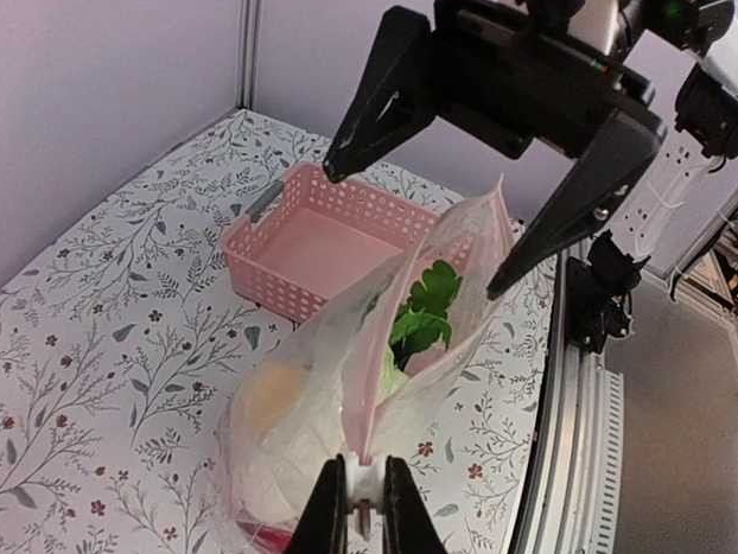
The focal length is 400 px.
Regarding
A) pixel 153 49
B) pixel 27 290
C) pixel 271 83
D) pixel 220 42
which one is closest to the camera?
pixel 27 290

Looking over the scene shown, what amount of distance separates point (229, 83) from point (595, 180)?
824 mm

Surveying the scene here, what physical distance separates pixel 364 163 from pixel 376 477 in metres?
0.128

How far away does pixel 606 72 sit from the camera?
119 millimetres

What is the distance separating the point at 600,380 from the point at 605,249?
191 mm

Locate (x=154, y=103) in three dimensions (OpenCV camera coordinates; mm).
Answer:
(-364, -294, 579)

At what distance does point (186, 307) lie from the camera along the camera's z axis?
1.511 ft

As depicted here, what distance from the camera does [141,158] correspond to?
610 millimetres

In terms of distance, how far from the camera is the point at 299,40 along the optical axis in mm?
700

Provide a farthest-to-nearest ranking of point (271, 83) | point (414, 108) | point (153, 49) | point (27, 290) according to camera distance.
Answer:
1. point (271, 83)
2. point (153, 49)
3. point (27, 290)
4. point (414, 108)

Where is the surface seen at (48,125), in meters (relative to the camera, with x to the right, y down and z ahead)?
(-0.429, -0.202, 0.396)

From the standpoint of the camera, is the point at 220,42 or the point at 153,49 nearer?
the point at 153,49

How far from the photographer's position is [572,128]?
139 mm

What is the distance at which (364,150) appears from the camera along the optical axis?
0.165 meters

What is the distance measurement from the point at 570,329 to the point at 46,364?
0.712m

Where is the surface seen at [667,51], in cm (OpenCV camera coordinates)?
(49.4, -36.8, 46.9)

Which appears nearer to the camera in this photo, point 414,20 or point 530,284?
point 414,20

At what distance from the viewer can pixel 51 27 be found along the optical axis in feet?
1.068

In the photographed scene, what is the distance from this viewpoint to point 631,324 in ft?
1.987

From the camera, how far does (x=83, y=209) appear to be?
523 mm

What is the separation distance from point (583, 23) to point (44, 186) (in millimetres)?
625

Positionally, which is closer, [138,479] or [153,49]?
[138,479]

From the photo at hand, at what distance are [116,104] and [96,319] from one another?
333mm
